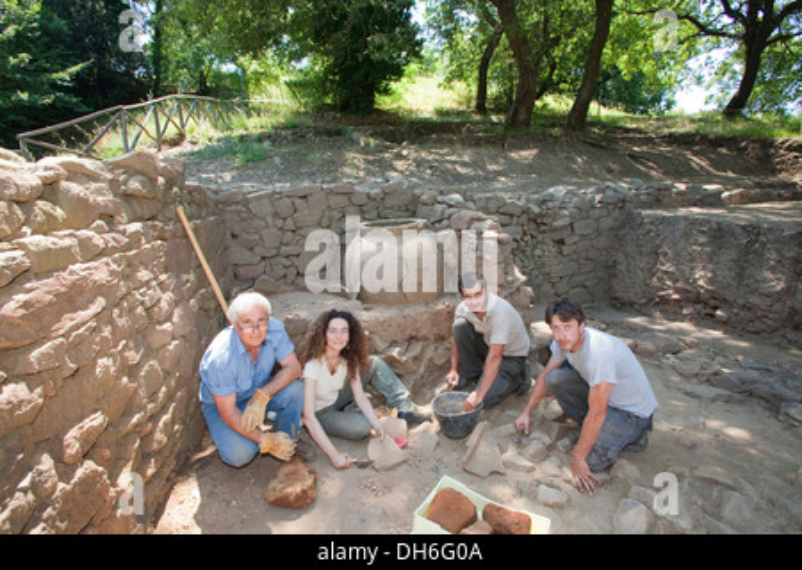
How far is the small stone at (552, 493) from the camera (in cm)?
262.5
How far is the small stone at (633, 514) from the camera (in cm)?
241.8
